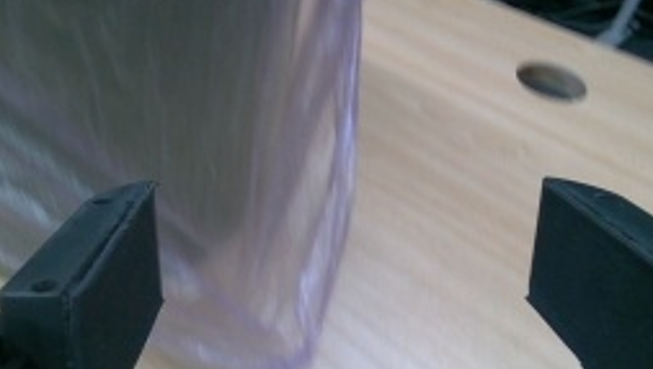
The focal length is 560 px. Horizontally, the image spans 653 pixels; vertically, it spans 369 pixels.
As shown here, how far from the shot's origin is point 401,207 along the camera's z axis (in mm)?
298

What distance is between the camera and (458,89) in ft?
1.27

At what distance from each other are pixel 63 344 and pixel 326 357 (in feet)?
0.59

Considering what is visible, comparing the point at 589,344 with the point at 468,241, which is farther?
the point at 468,241

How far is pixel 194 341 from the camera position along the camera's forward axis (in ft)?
0.75

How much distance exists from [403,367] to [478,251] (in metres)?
0.08

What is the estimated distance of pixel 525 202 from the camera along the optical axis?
1.024 feet

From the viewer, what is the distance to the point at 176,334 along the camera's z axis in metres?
0.23

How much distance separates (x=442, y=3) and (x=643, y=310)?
0.44 meters

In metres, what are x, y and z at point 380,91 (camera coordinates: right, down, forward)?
(0.036, -0.062, 0.376)

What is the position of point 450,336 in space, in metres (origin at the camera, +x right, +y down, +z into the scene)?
(0.053, 0.065, 0.246)

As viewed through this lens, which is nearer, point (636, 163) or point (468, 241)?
point (468, 241)

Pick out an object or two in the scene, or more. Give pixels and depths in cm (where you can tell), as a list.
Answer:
- worktop (471,197): 31.1 cm
- bag (70,42)

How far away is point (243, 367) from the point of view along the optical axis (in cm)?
22.5

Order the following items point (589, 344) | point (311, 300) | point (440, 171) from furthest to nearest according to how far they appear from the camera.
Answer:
point (440, 171) > point (311, 300) > point (589, 344)

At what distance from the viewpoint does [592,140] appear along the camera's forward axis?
36.0 centimetres

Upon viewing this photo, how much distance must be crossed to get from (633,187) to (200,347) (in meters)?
0.26

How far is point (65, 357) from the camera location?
0.06 meters
